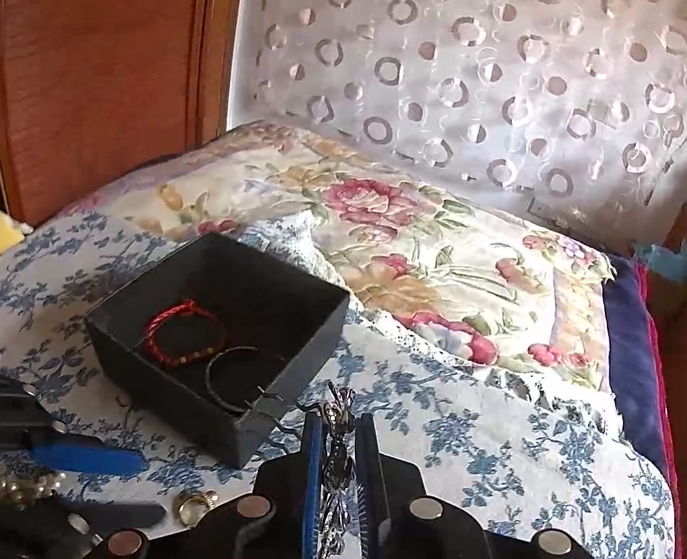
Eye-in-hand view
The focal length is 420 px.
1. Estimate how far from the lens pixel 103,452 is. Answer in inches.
6.4 in
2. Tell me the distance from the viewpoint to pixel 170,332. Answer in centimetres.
29.0 cm
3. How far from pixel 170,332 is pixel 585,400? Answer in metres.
0.732 m
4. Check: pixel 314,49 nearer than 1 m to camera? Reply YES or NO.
NO
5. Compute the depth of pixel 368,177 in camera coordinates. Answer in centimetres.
130.6 cm
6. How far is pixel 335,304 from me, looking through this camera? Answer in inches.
11.1 in
